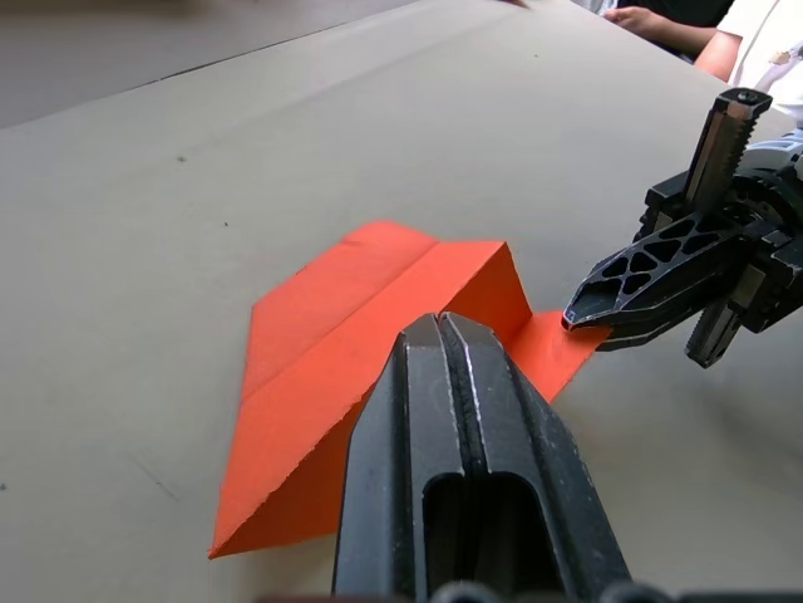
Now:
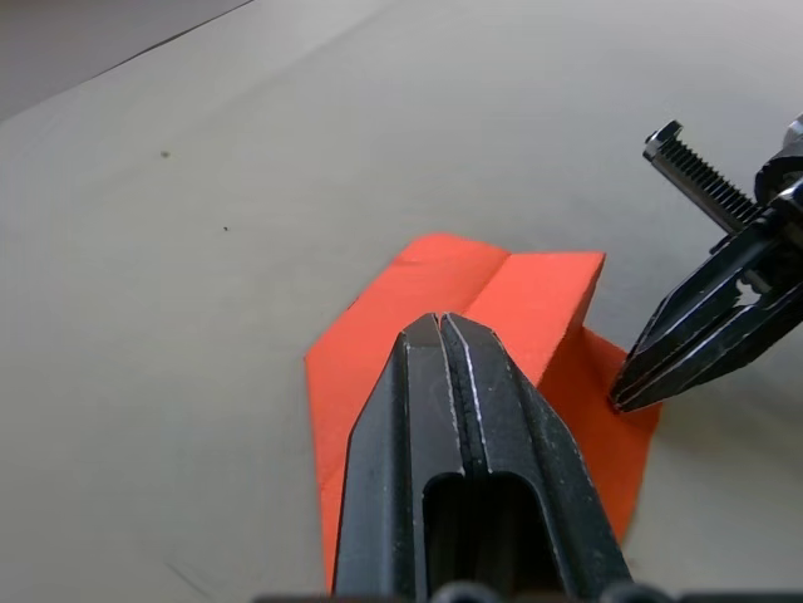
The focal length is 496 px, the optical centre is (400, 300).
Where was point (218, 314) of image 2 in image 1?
[211, 291]
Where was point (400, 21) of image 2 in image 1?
[396, 78]
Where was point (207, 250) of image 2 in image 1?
[208, 240]
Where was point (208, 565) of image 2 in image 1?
[179, 481]
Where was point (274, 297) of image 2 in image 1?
[259, 284]
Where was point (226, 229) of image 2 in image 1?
[226, 225]
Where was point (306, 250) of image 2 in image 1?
[291, 251]
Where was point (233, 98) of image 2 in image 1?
[245, 122]
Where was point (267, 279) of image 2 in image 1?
[256, 269]
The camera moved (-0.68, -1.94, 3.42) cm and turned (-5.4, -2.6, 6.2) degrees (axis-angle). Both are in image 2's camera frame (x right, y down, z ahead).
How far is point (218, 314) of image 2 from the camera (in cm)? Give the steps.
Same point in image 1: (211, 291)
Lens distortion: small
Without the rotation = (211, 291) rotated by (5.4, 2.6, -6.2) degrees = (233, 264)
Shift in y = 264 - 314 = -50 px
Pixels from centre = 264 - 300 = -36 px
Depth = (focal length · move down - pixels from centre · move ahead) / shift = (496 · (-1.94) - (-36) · 3.42) / (-50) = (-962.24 - (-123.12)) / (-50) = -839.12 / (-50) = 16.8 cm
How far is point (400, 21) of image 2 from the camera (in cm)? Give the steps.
Same point in image 1: (396, 78)
Lens distortion: small
Without the rotation = (396, 78) rotated by (5.4, 2.6, -6.2) degrees = (391, 20)
Shift in x = 391 - 400 = -9 px, too small to triangulate
Depth ≈ 31.4 cm
